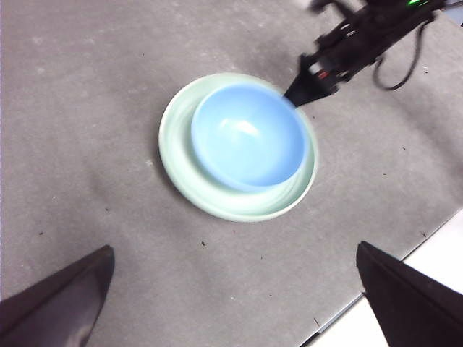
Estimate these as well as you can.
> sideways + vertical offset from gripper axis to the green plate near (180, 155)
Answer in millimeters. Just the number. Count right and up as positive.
[-74, -55]
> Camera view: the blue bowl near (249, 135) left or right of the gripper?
right
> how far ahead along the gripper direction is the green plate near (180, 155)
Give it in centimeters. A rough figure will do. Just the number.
30
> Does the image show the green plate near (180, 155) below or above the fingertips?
Above.
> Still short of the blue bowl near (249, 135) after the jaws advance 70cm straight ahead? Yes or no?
No.
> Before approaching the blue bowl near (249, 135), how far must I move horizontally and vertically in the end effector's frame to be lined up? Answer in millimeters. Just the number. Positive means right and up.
[16, -42]
